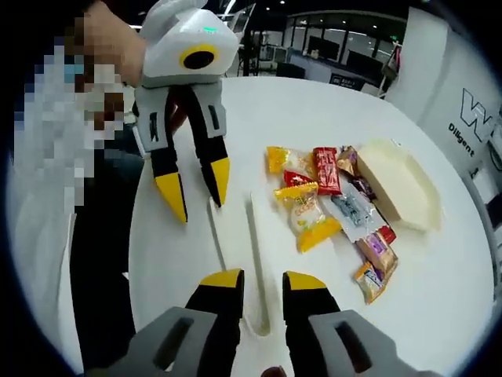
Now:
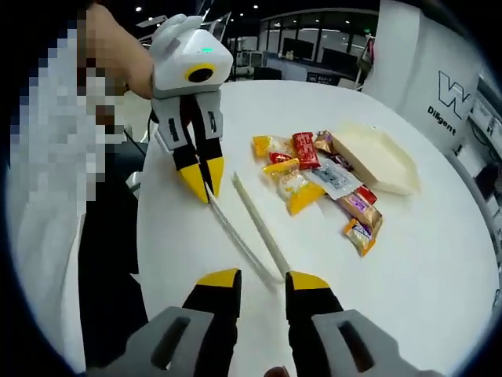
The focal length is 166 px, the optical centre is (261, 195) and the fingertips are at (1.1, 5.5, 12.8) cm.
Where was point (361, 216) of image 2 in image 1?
[377, 260]
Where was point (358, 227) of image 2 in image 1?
[370, 273]
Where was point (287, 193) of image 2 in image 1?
[299, 227]
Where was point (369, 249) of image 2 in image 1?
[376, 297]
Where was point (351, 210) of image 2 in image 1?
[368, 252]
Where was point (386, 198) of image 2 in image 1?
[404, 234]
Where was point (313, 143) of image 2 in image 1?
[336, 162]
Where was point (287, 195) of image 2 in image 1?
[299, 229]
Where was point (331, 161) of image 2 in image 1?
[353, 187]
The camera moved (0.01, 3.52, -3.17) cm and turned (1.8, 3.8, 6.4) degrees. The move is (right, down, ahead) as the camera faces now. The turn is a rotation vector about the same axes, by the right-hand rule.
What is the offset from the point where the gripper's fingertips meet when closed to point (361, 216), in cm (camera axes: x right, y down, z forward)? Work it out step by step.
In image 1: (377, 260)
Lens distortion: too large to triangulate
Depth by eye ≈ 17.5 cm
Right of the camera ≈ 12.3 cm
Down from the camera ≈ 2.5 cm
Offset = (right, down, depth) − fingertips = (12.3, 2.5, 17.5) − (1.1, 5.5, 12.8) = (11.2, -3.0, 4.7) cm
Between the fingers? no
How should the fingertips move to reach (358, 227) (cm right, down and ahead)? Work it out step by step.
In image 1: (370, 273)
Lens distortion: too large to triangulate
Depth by eye ≈ 17.0 cm
Right of the camera ≈ 11.5 cm
Down from the camera ≈ 3.7 cm
Offset = (right, down, depth) − fingertips = (11.5, 3.7, 17.0) − (1.1, 5.5, 12.8) = (10.4, -1.8, 4.2) cm
Between the fingers? no
